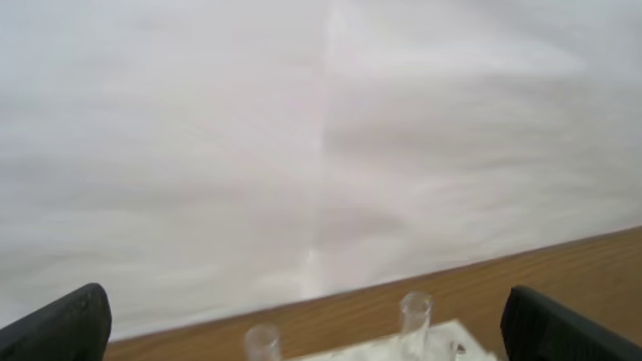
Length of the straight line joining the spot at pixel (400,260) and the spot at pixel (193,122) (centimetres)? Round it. About 26 cm apart.
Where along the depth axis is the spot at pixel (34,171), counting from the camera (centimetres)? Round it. Close to 26 cm.
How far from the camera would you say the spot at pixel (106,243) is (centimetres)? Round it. 30 cm or so.
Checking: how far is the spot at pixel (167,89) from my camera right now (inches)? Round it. 11 in or so.
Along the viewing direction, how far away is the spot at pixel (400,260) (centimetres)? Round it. That's 44 cm.
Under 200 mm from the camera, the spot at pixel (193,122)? no
